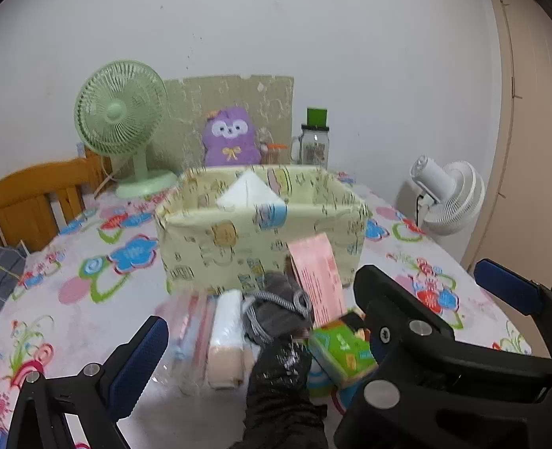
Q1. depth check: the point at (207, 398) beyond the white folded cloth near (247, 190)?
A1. no

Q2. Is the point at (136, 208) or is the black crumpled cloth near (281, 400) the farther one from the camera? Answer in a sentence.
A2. Given the point at (136, 208) and the black crumpled cloth near (281, 400), the farther one from the lens is the point at (136, 208).

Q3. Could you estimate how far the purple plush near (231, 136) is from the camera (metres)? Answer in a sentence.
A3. From the viewpoint of this photo, the purple plush near (231, 136) is 0.566 metres away.

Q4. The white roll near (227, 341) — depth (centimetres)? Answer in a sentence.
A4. The z-distance from the camera to the white roll near (227, 341) is 17.6 centimetres.

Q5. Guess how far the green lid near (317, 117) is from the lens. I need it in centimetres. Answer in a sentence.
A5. The green lid near (317, 117) is at a depth of 55.9 centimetres.

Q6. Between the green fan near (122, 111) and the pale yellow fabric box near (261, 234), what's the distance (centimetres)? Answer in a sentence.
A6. From the green fan near (122, 111) to the pale yellow fabric box near (261, 234) it is 41.0 centimetres.

